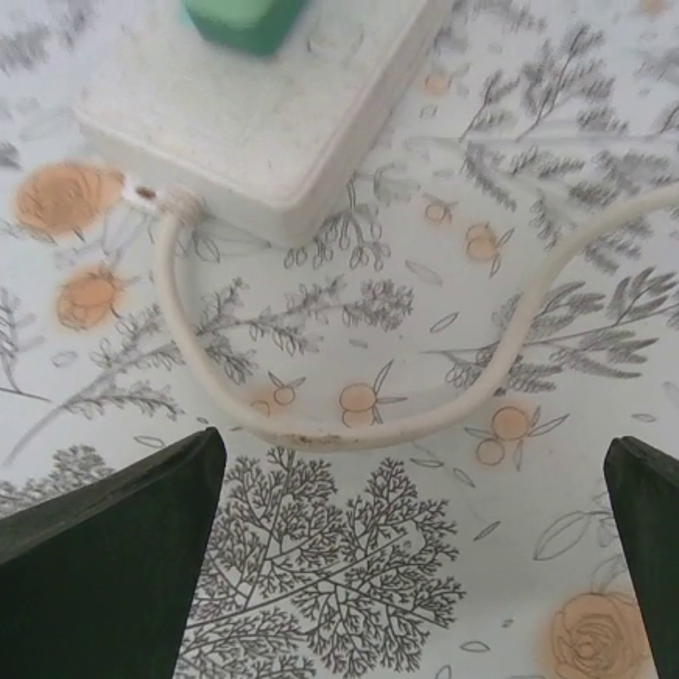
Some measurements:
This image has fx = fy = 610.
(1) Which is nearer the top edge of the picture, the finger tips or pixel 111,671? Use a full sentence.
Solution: The finger tips are nearer the top of the picture than pixel 111,671.
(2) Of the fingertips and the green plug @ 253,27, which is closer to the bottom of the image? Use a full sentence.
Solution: The fingertips are nearer the bottom of the image than the green plug @ 253,27.
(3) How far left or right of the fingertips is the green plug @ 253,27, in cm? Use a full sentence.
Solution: I need to move sideways to line up with the green plug @ 253,27, and the move is 4.7 cm to the left.
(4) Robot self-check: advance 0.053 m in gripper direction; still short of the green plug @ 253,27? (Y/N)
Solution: Y
